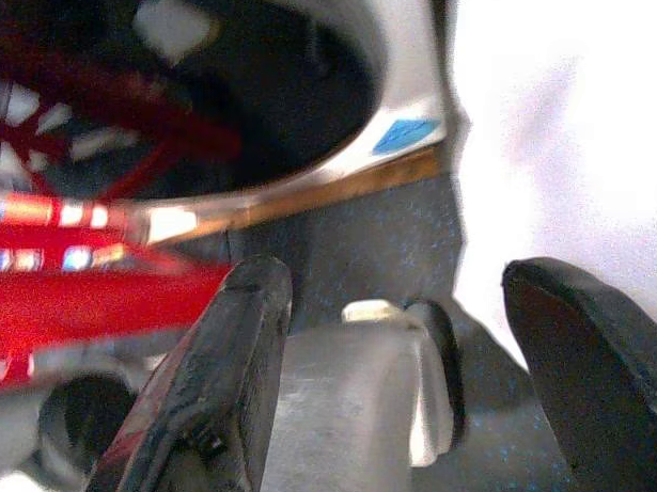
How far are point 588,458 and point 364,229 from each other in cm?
56.8

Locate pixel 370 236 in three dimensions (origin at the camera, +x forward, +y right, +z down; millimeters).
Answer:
(633, 62, -16)

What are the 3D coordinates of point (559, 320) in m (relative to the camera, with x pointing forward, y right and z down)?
(0.078, 0.042, 0.013)

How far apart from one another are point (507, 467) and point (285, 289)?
591 mm

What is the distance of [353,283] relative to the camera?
2.095 feet

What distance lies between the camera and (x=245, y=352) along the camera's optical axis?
0.06 metres

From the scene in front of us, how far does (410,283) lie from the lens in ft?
2.00

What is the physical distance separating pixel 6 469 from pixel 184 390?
14.98 inches

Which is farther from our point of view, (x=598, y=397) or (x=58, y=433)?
(x=58, y=433)

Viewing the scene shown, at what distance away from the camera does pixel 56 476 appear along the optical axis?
0.34m

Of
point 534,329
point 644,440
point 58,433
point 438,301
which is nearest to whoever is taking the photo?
point 644,440

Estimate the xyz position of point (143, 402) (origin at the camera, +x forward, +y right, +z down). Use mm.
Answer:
(58, -25, 21)

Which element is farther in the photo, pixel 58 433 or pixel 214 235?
pixel 214 235

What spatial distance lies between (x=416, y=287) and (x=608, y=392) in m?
0.55

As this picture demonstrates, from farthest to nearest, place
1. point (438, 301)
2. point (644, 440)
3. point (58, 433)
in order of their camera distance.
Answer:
point (438, 301), point (58, 433), point (644, 440)

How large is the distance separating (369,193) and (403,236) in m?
0.08

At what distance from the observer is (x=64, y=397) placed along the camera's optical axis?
0.35 metres

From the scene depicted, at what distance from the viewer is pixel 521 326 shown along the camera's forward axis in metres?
0.09

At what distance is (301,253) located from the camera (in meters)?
0.67

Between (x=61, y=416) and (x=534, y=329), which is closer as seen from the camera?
(x=534, y=329)

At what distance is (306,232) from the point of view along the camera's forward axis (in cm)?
67.2

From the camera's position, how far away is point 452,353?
58.4cm

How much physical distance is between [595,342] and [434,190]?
1.852 ft
